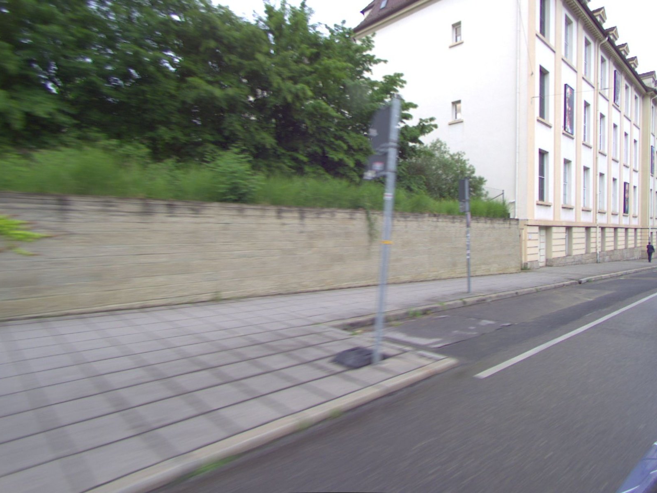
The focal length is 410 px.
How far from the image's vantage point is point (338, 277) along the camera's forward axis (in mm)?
11375

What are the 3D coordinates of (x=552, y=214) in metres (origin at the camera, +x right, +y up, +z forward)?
(13.92, 1.92, 24.89)

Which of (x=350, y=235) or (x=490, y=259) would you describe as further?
(x=490, y=259)

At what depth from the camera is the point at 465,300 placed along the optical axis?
1030 cm

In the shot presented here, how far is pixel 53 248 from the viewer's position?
6913 millimetres

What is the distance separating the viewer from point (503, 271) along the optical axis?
18623 millimetres

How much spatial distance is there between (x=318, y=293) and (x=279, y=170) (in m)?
4.49

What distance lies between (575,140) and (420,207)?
19.6 metres

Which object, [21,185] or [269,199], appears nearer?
[21,185]

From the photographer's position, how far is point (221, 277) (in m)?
8.97

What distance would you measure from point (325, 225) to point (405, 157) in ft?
26.7

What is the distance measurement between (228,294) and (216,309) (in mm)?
1333

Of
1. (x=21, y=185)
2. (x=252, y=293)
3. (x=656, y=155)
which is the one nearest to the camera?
(x=21, y=185)

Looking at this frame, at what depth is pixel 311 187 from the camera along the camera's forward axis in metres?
11.3

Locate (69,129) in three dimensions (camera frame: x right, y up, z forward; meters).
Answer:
(-6.02, 2.62, 9.63)

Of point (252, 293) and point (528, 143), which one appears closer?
point (252, 293)

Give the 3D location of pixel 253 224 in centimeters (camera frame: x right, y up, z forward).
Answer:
(-175, 51, 955)

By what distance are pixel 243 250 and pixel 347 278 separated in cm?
343

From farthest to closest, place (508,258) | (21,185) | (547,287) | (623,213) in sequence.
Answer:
1. (623,213)
2. (508,258)
3. (547,287)
4. (21,185)

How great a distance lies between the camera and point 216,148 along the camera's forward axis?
38.3ft

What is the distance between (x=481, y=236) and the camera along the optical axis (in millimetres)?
17198

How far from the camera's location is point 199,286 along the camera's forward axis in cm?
860

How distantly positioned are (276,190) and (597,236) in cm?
3026
